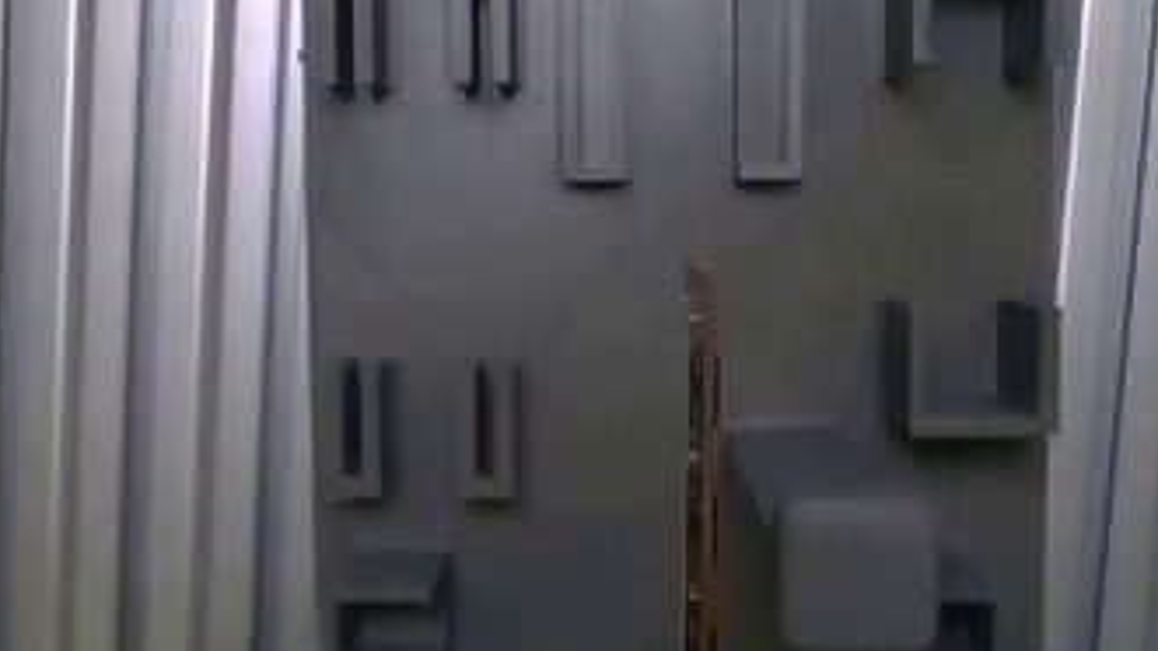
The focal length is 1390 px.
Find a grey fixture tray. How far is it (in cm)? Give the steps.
Location: (799, 99)
Edges: (313, 302), (1051, 302)
Apparent size = 1051 − 313 = 738 px
Actual size ≈ 20.4 cm
Depth = focal length × actual size / apparent size = 1390 × 20.4 / 738 = 38.4 cm
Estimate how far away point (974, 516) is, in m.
0.386
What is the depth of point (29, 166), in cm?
39.1
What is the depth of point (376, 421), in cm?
37.2
